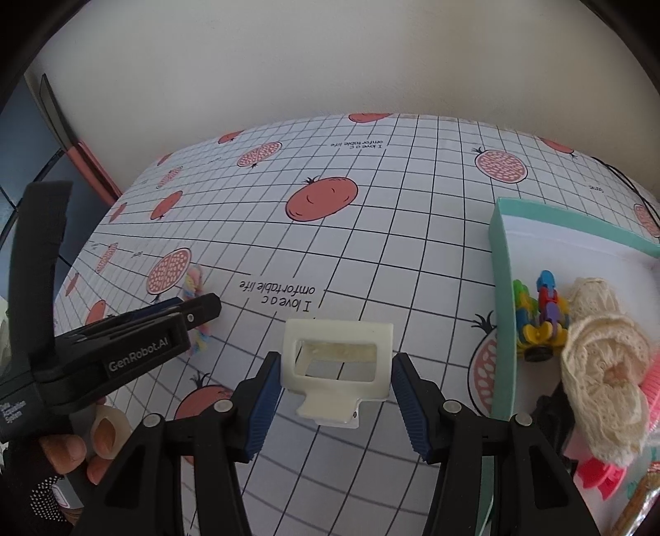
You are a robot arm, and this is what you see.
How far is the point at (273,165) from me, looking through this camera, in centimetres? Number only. 28.3
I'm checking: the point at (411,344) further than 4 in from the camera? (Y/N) Y
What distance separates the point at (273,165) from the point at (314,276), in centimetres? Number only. 19.0
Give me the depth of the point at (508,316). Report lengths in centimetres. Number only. 10.8
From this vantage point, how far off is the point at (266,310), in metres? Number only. 0.173
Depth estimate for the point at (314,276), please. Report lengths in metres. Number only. 0.178
